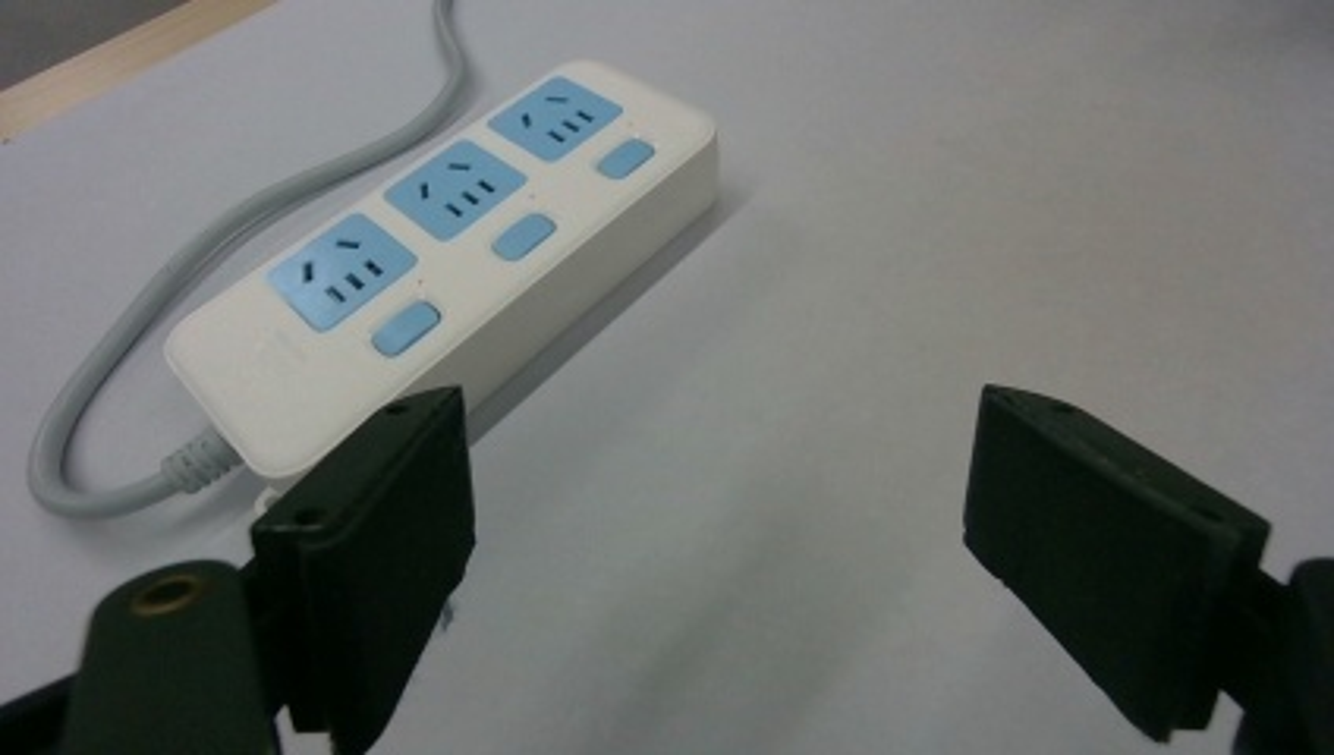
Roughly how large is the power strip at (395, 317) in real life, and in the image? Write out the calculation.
True size ≈ 16.5 cm
Endpoints: (224, 433), (699, 113)
Size in pixels = sqrt((699 - 224)^2 + (433 - 113)^2) = 573 px
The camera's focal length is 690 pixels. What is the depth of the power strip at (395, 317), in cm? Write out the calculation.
Distance = focal length * true size / size in pixels = 690 * 16.5 / 573 = 19.9 cm
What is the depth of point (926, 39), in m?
0.288
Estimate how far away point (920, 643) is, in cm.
15.9
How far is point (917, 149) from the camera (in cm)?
25.0
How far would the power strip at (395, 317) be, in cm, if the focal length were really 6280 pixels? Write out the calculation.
Distance = focal length * true size / size in pixels = 6280 * 16.5 / 573 = 180.8 cm
